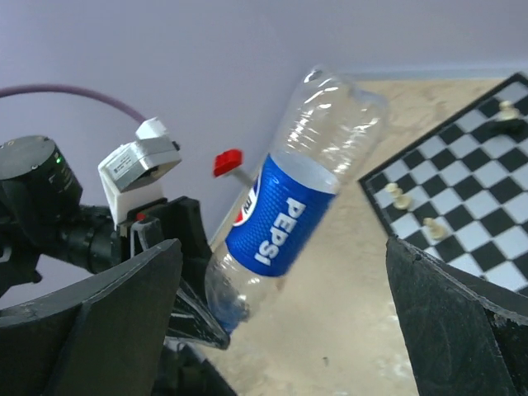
**Question:** What forward advance puts the fingertips level with the bottle seen at (291, 210)? Round it. Spell it out.
**Answer:** Seven centimetres.

